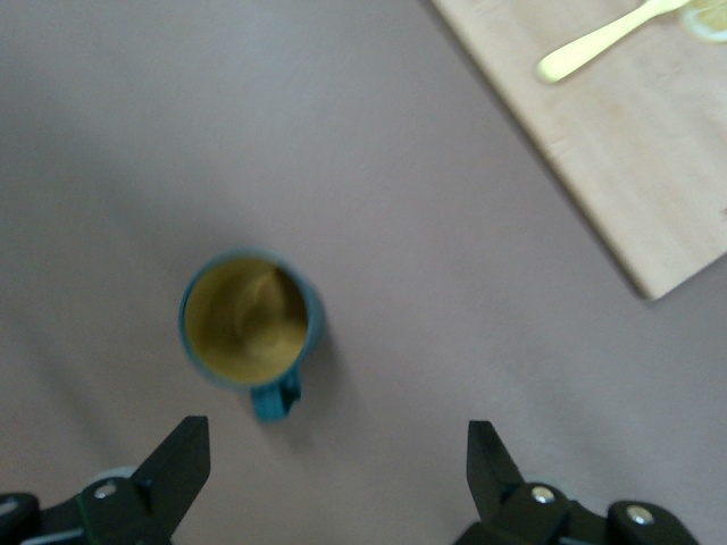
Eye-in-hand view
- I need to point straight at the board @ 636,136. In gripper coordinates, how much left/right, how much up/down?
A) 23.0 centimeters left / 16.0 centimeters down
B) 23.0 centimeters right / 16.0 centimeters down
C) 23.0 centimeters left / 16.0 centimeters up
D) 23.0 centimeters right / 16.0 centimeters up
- D)
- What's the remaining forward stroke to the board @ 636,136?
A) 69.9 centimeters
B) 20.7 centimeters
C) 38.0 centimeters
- B)
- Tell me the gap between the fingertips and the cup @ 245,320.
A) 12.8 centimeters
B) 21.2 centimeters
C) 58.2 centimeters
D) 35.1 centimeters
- B)
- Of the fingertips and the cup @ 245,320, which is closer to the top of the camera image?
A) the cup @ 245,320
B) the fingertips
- A)
